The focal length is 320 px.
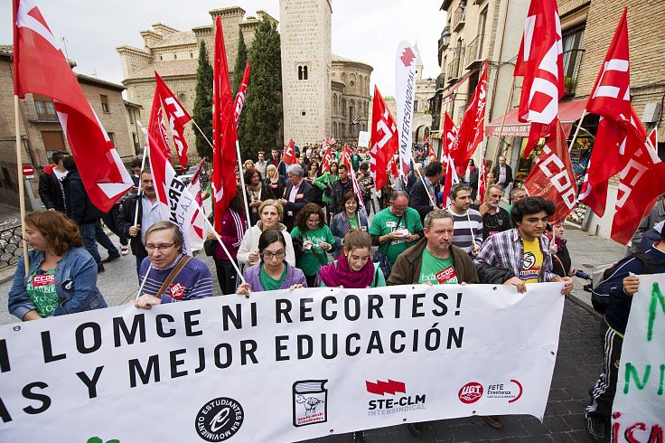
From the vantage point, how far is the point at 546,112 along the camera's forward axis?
11.5 ft

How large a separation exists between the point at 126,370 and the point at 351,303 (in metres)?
1.50

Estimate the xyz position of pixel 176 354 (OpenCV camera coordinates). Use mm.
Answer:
(-1022, 874, 2106)

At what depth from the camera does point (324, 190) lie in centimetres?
723

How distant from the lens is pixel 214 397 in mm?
2201

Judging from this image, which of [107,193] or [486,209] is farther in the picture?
[486,209]

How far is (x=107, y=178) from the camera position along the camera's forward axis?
2829mm

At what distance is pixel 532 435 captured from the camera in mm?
2765

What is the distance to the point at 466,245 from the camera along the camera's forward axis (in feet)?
13.2

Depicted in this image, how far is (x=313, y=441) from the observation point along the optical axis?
107 inches

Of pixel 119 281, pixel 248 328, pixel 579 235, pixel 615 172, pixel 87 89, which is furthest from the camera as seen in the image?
pixel 87 89

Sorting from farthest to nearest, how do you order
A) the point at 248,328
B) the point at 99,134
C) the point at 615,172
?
1. the point at 615,172
2. the point at 99,134
3. the point at 248,328

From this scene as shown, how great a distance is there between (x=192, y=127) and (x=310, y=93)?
670 inches

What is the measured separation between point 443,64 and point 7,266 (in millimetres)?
32072

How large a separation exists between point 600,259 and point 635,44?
17.4 feet

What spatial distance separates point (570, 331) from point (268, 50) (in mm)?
33861

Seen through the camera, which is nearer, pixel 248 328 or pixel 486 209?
pixel 248 328

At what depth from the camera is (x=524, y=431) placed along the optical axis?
2.80 metres

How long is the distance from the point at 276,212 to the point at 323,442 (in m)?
2.15

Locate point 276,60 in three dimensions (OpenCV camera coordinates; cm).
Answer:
(-553, -1600, 3234)

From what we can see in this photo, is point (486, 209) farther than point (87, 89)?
No

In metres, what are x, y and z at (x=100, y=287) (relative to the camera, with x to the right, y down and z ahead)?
(-3.91, 1.12, 5.41)

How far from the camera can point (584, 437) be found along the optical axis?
9.06 ft
